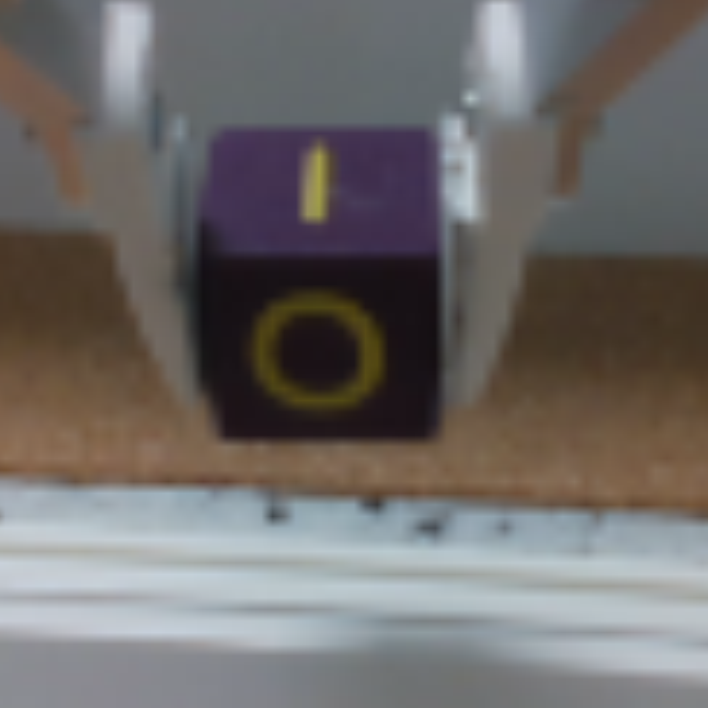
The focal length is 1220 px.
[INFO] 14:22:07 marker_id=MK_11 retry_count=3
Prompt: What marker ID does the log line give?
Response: The log line gives the marker ID as MK_11.

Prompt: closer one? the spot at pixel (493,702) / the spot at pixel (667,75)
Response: spot at pixel (493,702)

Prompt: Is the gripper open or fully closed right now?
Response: Partly open, with a block between its fingers.

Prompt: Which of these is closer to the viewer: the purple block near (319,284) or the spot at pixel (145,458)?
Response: purple block near (319,284)

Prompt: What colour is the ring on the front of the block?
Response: Yellow.

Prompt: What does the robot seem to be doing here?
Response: It seems to be picking up or moving a small block with yellow markings.

